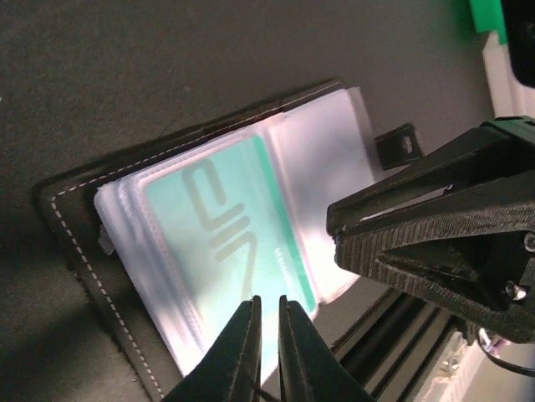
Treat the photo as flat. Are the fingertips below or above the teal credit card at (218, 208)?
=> Below.
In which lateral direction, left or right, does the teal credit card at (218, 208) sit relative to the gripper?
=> Left.
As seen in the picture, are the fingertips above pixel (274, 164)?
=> No.
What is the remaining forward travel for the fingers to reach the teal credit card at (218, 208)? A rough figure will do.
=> 3 centimeters.
